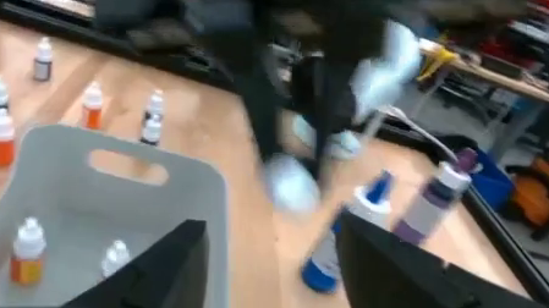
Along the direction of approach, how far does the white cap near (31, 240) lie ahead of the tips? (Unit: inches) About 4.3 in, forward only.
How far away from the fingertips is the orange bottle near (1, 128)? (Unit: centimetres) I estimate 28.9 cm.
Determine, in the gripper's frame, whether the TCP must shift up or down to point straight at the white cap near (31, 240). The gripper should go down.
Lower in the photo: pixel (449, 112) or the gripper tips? In the photo, the gripper tips appear lower than pixel (449, 112).
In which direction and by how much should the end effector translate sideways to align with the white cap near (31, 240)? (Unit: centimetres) Looks like 13.3 cm to the left.
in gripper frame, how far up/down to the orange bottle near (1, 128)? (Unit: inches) Move 1.2 in down.
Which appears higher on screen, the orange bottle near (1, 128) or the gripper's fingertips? In the photo, the orange bottle near (1, 128) appears higher than the gripper's fingertips.
